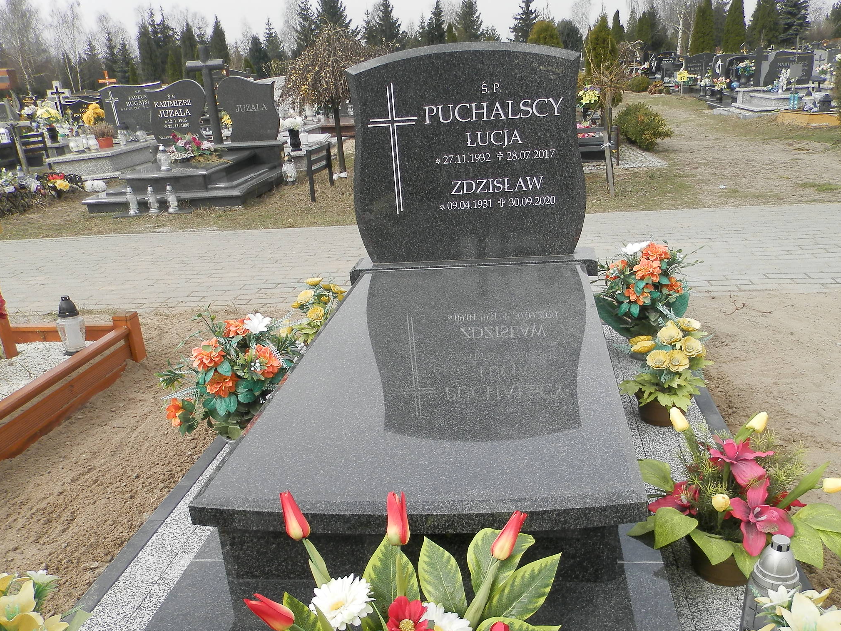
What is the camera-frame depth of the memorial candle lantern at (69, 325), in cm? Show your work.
Edge pixels: (61, 296), (79, 351)
Real size across the view: about 24.1 cm
Size in the image = sqrt((79 - 61)^2 + (351 - 296)^2) = 58 px
Focal length: about 770 px
Distance from the camera = focal length * real size / size in the image = 770 * 24.1 / 58 = 319.9 cm
